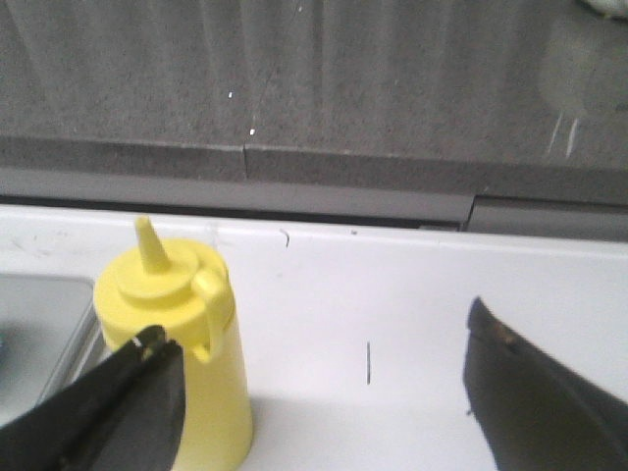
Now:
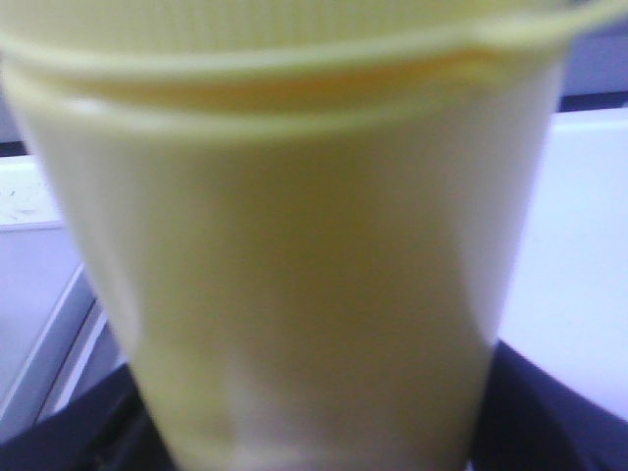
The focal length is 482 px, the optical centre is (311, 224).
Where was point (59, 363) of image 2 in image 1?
[75, 354]
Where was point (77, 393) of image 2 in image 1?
[81, 369]
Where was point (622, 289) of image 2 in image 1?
[364, 340]
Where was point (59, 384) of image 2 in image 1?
[74, 364]
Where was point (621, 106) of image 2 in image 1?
[419, 224]
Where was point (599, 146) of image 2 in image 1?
[394, 251]
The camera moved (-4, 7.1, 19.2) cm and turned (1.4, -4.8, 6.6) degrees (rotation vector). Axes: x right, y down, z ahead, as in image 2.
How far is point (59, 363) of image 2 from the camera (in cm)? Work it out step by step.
In image 1: (75, 354)
Lens distortion: small
Without the rotation = (75, 354) rotated by (-1.4, 4.8, -6.6) degrees = (138, 385)
Disparity in x = 138 - 59 = 79 px
Pixels from centre = 138 - 311 = -173 px
Depth = (focal length * move right - pixels from centre * move ahead) / disparity = (482 * (-4) - (-173) * 19.2) / 79 = (-1928 - (-3321.6)) / 79 = 1393.6 / 79 = 17.6 cm
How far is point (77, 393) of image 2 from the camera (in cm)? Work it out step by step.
In image 1: (81, 369)
Lens distortion: small
Without the rotation = (81, 369) rotated by (-1.4, 4.8, -6.6) degrees = (145, 399)
Disparity in x = 145 - 77 = 68 px
Pixels from centre = 145 - 311 = -166 px
Depth = (focal length * move right - pixels from centre * move ahead) / disparity = (482 * (-4) - (-166) * 19.2) / 68 = (-1928 - (-3187.2)) / 68 = 1259.2 / 68 = 18.5 cm
